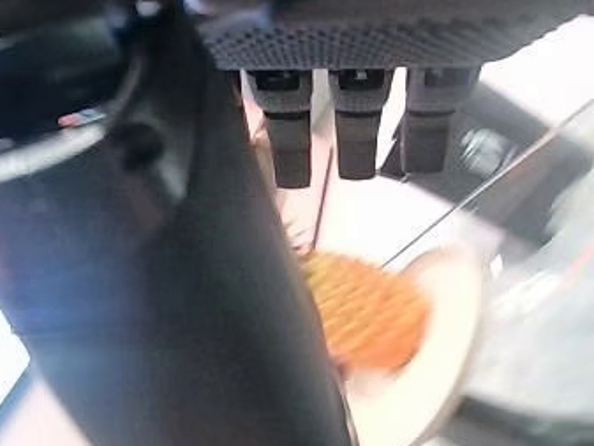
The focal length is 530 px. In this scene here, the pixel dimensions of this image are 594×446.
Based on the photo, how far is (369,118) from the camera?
0.15 metres

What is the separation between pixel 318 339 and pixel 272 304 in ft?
0.04

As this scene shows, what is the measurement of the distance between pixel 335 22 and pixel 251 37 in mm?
17

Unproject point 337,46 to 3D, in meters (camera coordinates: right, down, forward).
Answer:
(0.006, -0.025, 0.075)

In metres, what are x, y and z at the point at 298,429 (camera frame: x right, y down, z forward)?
(0.000, 0.027, 0.069)

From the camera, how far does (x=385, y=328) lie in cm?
43.1

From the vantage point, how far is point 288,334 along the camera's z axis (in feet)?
0.21

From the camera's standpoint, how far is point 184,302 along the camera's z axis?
2.24 inches

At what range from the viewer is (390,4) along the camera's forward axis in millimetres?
54

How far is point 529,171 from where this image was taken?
17.90 inches

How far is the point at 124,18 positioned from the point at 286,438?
0.05 meters

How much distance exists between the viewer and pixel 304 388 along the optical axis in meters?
0.07

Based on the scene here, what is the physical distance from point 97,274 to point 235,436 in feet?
0.09

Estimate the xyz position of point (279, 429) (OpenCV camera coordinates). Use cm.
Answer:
(-0.2, 2.6, 6.8)

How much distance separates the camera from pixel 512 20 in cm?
6.0

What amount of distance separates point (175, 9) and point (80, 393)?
1.71 inches

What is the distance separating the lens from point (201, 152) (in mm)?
53

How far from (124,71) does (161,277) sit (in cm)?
2.1
